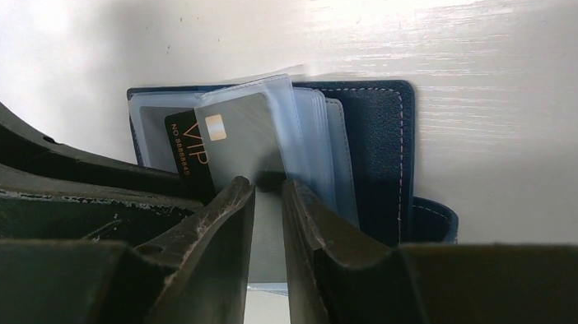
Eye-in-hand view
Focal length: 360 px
Hit the card holder at pixel (402, 219) sideways toward the nearest side edge of the frame. Which way is that, right or left? Return JSON. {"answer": "right"}
Turned upside down by a half turn, would the image show the thin dark credit card at pixel (181, 122) in its left half? Return JSON. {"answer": "no"}
